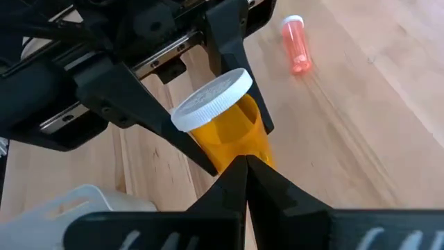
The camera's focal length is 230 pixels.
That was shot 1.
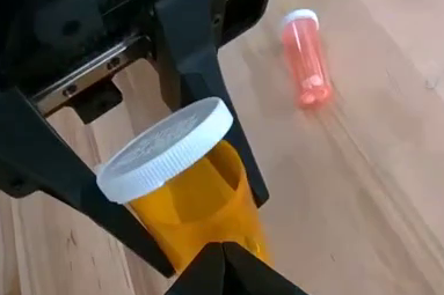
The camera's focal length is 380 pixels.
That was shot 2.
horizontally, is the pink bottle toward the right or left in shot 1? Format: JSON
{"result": "right"}

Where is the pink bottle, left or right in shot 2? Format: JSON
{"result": "right"}

